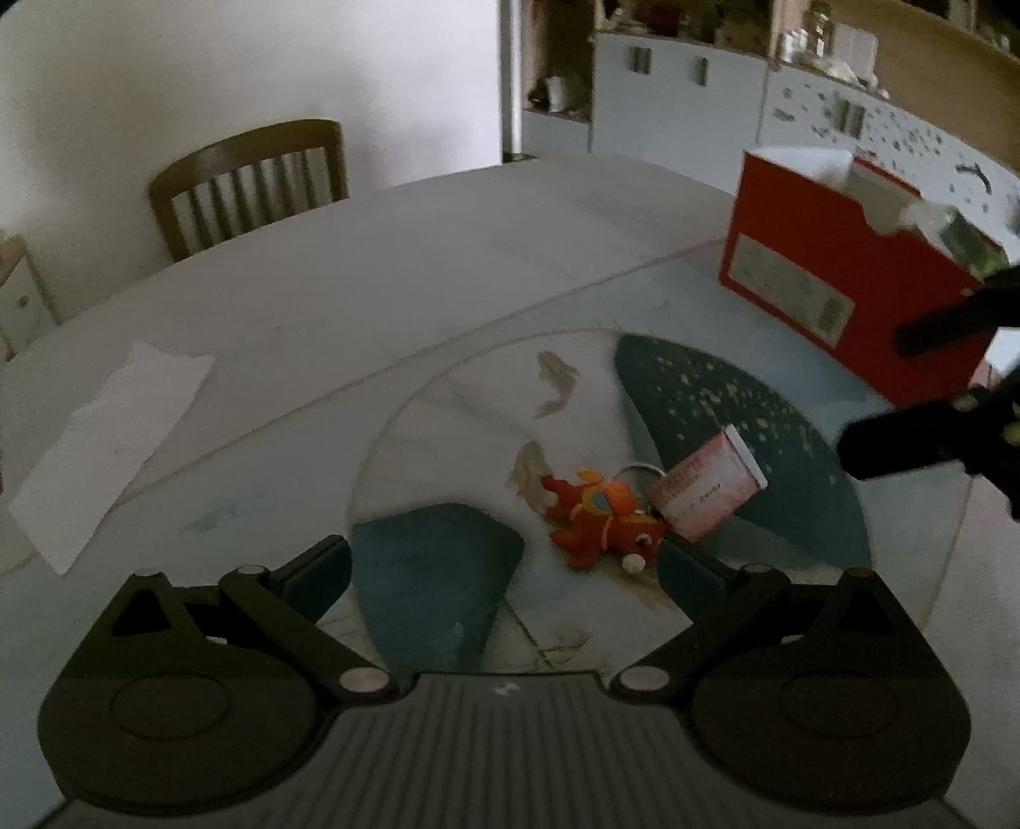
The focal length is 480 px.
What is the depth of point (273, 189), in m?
0.92
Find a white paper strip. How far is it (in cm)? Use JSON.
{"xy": [109, 447], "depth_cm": 22.0}
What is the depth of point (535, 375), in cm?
25.7
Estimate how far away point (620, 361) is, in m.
0.27
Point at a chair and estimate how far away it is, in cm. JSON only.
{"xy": [249, 185], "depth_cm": 88.9}
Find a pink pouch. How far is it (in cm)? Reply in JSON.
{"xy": [705, 495], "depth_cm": 17.5}
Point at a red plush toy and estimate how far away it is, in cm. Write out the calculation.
Location: (600, 517)
Endpoints: (546, 519), (665, 522)
Span in pixels = √((665 − 546)² + (522 − 519)²) = 119 px
Real span ≈ 4.8 cm
Distance = focal length × real span ÷ span in pixels = 480 × 4.8 ÷ 119 = 19.4 cm
